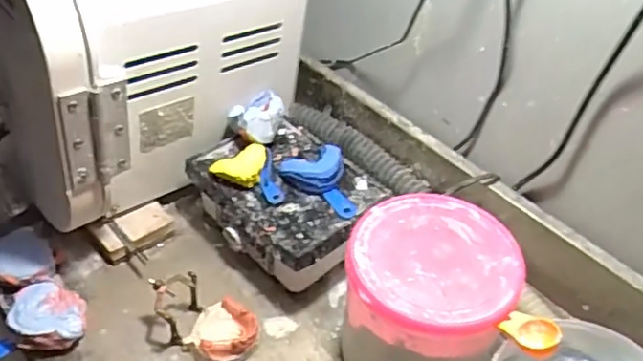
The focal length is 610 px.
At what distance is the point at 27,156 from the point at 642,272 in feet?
2.255

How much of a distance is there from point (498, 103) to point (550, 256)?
18.7 cm

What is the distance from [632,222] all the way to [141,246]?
0.549 metres

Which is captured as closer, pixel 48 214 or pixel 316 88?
pixel 48 214

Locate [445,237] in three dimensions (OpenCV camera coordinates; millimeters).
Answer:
(117, 54, 571)

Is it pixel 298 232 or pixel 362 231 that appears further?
pixel 298 232

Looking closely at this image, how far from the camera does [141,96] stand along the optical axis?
0.648 meters

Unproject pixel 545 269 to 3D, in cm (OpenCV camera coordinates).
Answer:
(26.4, 10.5, 71.3)

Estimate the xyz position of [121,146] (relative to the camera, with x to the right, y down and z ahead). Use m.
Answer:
(-0.200, -0.034, 0.608)

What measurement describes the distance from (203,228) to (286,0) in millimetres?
302

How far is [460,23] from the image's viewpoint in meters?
0.690

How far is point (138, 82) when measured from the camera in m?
0.634

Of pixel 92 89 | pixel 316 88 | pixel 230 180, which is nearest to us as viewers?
pixel 92 89

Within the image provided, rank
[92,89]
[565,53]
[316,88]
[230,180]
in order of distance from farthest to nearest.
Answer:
[316,88]
[230,180]
[565,53]
[92,89]

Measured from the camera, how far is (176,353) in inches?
25.41

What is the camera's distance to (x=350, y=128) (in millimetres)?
846

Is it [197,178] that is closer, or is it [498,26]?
[498,26]

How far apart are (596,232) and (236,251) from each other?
1.331 ft

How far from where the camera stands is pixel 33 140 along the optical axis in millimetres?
677

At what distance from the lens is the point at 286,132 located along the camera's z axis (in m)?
0.779

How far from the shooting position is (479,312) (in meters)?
0.514

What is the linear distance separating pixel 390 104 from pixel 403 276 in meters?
0.333

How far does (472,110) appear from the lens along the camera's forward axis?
72.7 centimetres
